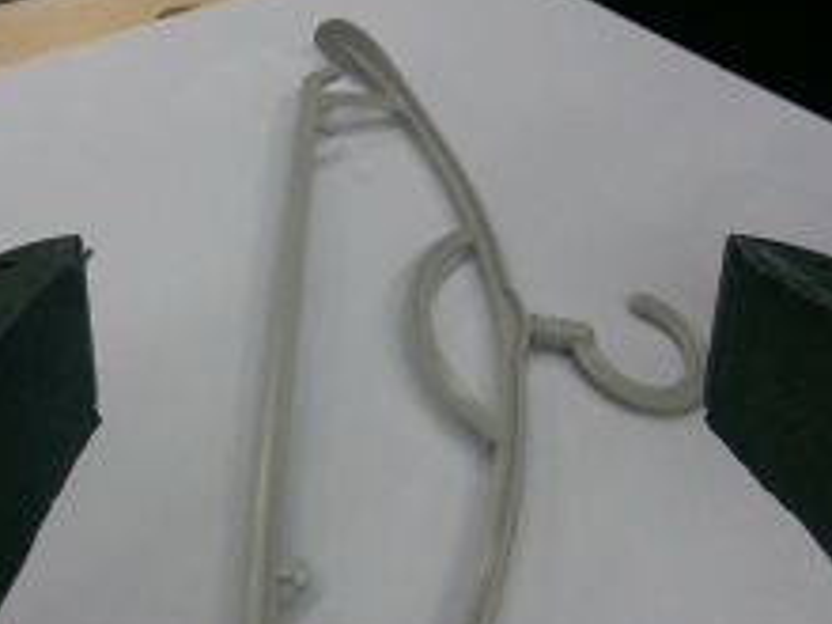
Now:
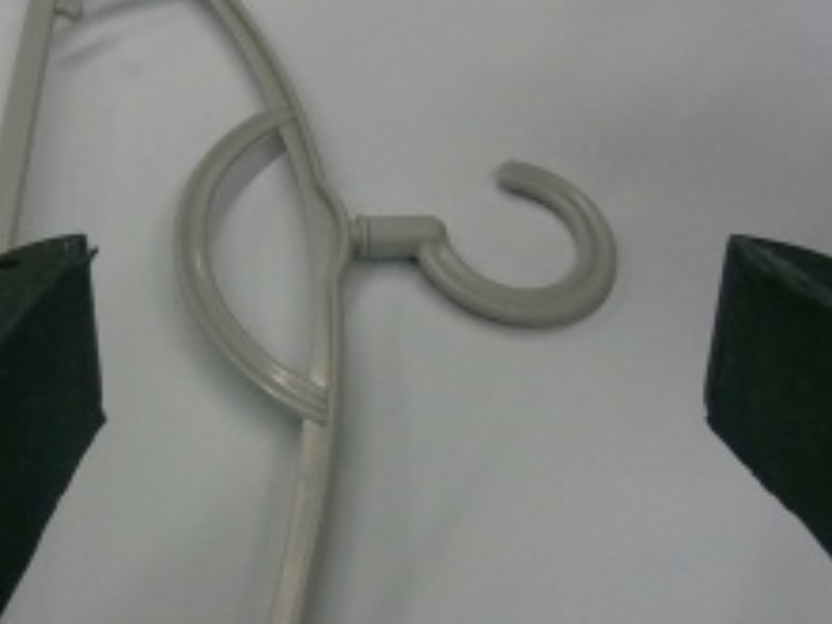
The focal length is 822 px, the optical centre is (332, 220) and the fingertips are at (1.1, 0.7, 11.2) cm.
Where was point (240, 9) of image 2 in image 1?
[444, 145]
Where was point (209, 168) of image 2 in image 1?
[430, 258]
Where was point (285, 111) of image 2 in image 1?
[479, 229]
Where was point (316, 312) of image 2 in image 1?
[502, 374]
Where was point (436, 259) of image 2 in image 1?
[587, 354]
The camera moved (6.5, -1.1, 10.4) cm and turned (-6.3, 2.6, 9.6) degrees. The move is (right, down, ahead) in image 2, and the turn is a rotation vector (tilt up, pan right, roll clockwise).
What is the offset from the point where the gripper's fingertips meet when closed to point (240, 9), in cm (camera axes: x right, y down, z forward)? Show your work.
Match in image 1: (444, 145)
Lens distortion: small
Corrected for the turn = (444, 145) rotated by (6.3, -2.6, -9.6) degrees = (386, 39)
Shift in x = 386 - 240 = 146 px
Pixels from centre = 386 - 332 = 54 px
Depth = (focal length · move right - pixels from centre · move ahead) / shift = (822 · 6.5 - 54 · 10.4) / 146 = (5343 - 561.6) / 146 = 4781.4 / 146 = 32.7 cm
Right of the camera = (x - centre x) · depth / focal length = (240 - 332) · 32.7 / 822 = -3.7 cm
Down from the camera = (y - centre y) · depth / focal length = (9 - 220) · 32.7 / 822 = -8.4 cm
From the fingertips = (right, down, depth) - fingertips = (-3.7, -8.4, 32.7) - (1.1, 0.7, 11.2) = (-4.8, -9.1, 21.5) cm
If I closed now, would that point be between the fingertips? no
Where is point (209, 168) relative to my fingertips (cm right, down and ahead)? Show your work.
Match in image 1: (430, 258)
Lens distortion: small
Corrected for the turn = (430, 258) rotated by (6.3, -2.6, -9.6) degrees = (390, 154)
Shift in x = 390 - 209 = 181 px
Pixels from centre = 390 - 332 = 58 px
Depth = (focal length · move right - pixels from centre · move ahead) / shift = (822 · 6.5 - 58 · 10.4) / 181 = (5343 - 603.2) / 181 = 4739.8 / 181 = 26.2 cm
Right of the camera = (x - centre x) · depth / focal length = (209 - 332) · 26.2 / 822 = -3.9 cm
Down from the camera = (y - centre y) · depth / focal length = (168 - 220) · 26.2 / 822 = -1.7 cm
From the fingertips = (right, down, depth) - fingertips = (-3.9, -1.7, 26.2) - (1.1, 0.7, 11.2) = (-5.0, -2.4, 15.0) cm
If I closed now, would that point be between the fingertips? no
